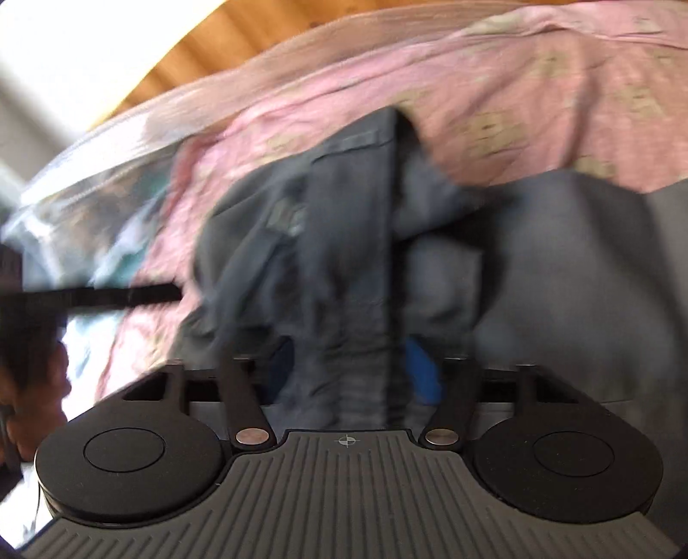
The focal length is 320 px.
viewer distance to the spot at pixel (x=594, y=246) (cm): 13
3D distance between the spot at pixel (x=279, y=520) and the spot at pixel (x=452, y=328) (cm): 12
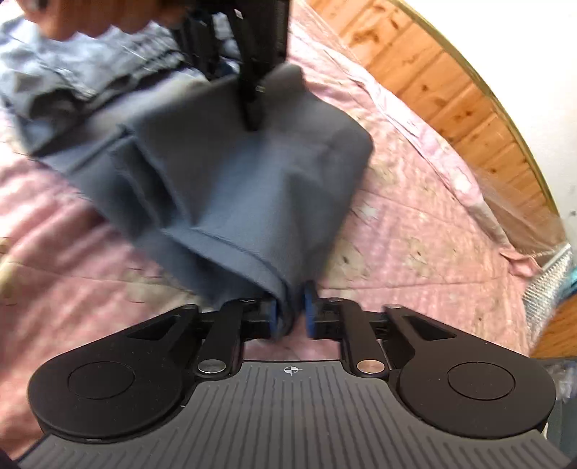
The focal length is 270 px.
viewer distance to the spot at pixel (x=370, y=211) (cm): 26
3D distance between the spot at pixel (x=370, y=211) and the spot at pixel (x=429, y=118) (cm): 39
